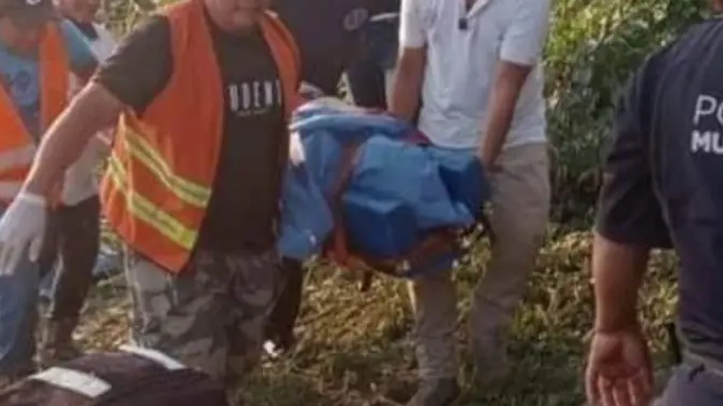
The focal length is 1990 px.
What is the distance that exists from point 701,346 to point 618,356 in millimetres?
259

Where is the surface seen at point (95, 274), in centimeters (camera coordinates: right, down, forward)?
(-105, 28, 787)

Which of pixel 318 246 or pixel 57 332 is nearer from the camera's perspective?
pixel 318 246

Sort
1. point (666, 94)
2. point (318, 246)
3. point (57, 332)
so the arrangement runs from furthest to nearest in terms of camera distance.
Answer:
point (57, 332), point (318, 246), point (666, 94)

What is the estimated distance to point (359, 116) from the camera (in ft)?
19.4

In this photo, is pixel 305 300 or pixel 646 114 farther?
pixel 305 300

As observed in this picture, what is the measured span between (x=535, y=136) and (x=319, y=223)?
909 millimetres

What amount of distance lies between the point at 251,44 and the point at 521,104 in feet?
3.98

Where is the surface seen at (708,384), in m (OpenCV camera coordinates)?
(0.48, 0.25, 2.74)

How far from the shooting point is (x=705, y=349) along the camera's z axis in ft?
9.12

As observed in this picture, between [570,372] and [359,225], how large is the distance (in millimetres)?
1009

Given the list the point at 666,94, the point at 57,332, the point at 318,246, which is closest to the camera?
the point at 666,94

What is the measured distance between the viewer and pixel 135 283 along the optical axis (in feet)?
17.7

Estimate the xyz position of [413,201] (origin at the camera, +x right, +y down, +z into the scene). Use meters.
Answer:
(0.15, 0.00, 5.71)

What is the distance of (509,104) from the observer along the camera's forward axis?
590 centimetres

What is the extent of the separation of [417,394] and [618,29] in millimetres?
2161

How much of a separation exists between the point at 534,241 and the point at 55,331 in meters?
1.78

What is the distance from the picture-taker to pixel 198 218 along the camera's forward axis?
5.25 meters

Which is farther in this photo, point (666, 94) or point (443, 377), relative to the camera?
point (443, 377)

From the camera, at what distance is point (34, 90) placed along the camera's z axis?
20.7 ft

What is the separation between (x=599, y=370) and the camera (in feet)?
10.0

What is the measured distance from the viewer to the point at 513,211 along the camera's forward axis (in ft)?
20.3

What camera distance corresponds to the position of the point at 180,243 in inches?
206
